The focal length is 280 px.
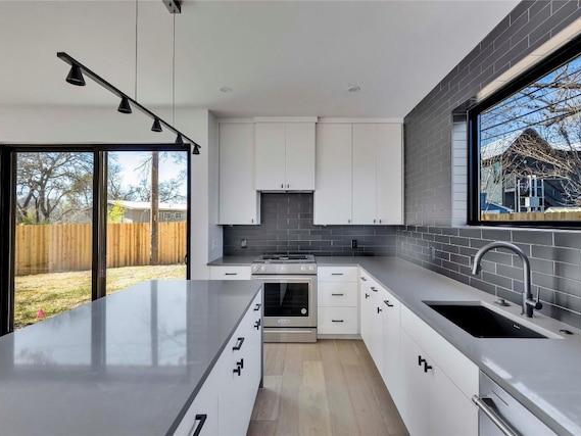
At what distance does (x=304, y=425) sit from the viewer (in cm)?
188

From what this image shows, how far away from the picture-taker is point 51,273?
3.42 meters

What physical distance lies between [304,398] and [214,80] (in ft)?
8.98

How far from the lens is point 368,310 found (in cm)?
269

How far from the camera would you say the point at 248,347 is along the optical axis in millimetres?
1734

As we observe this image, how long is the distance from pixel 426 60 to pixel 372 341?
94.0 inches

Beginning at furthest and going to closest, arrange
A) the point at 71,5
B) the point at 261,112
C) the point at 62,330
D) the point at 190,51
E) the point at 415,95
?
1. the point at 261,112
2. the point at 415,95
3. the point at 190,51
4. the point at 71,5
5. the point at 62,330

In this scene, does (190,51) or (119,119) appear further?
(119,119)

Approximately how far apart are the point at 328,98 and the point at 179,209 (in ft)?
6.77

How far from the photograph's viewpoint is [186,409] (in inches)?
27.9

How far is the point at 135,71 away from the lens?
7.77 ft

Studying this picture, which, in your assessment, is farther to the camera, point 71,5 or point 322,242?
point 322,242

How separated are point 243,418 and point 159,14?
2.39 m

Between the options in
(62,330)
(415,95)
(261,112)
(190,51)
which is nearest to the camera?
(62,330)

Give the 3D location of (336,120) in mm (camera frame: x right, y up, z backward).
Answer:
(568, 1183, -3415)

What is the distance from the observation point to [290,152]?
3.40m

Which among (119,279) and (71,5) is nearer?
(71,5)

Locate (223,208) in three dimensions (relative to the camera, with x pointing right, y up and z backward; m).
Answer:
(-0.82, 0.11, -3.46)

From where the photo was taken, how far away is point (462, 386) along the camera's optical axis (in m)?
1.07

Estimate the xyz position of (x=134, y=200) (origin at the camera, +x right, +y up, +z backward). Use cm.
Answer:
(-181, 20, -333)

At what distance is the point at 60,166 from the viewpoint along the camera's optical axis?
3407 millimetres

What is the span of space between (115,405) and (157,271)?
9.37ft

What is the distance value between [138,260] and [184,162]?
1257mm
